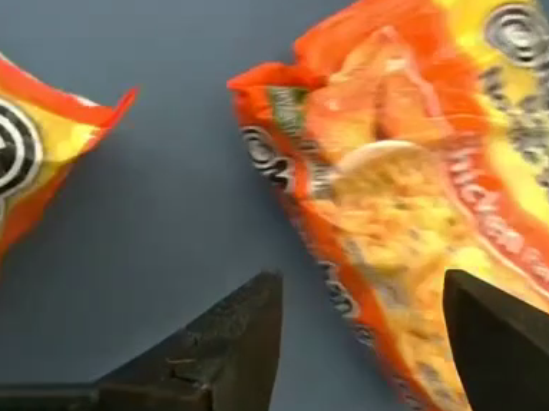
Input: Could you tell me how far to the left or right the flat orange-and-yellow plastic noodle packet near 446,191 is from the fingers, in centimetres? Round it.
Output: Estimate: 3 cm to the right.
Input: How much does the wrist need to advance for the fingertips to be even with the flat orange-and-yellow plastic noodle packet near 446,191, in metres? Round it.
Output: Around 0.04 m to go.
